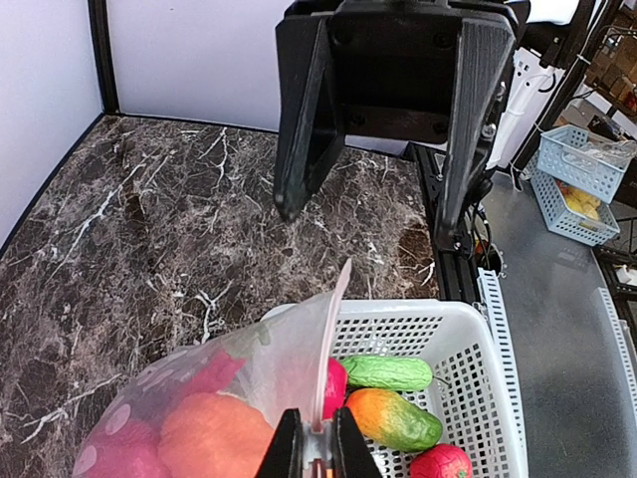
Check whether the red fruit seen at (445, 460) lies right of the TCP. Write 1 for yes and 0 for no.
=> 1
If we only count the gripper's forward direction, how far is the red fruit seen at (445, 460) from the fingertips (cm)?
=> approx. 10 cm
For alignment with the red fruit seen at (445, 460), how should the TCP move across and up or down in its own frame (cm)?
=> right: 14 cm / down: 23 cm
